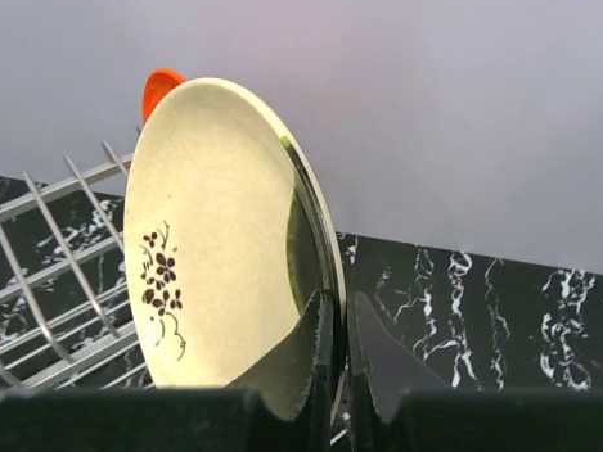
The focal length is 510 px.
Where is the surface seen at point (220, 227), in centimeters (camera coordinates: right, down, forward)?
(-3.1, 0.1, 20.0)

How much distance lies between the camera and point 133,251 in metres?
0.239

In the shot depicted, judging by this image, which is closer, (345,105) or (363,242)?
(345,105)

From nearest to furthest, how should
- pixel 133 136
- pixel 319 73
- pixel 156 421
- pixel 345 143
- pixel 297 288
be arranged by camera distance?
pixel 156 421 → pixel 297 288 → pixel 319 73 → pixel 345 143 → pixel 133 136

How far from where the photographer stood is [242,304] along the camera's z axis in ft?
0.659

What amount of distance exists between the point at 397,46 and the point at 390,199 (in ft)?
0.634

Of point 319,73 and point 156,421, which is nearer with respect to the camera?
point 156,421

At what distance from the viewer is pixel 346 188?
569 mm

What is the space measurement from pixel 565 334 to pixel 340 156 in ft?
1.061

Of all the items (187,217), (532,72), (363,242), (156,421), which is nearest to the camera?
(156,421)

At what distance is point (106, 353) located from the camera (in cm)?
32.9

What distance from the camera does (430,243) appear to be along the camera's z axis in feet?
2.019

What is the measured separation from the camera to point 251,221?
0.604ft

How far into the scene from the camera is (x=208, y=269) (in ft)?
0.703

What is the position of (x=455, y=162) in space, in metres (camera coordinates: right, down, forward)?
(0.158, -0.065, 0.504)

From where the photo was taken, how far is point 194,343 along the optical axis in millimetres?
230

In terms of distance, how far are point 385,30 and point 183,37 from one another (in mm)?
181

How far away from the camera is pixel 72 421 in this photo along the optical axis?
34mm

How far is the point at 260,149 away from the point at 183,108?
3.7 centimetres

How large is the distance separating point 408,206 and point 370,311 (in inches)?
18.19

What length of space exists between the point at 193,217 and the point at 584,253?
52.3cm

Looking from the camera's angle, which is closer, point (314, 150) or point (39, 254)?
point (314, 150)

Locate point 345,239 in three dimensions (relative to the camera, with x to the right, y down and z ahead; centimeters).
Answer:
(5.5, 1.7, 62.6)
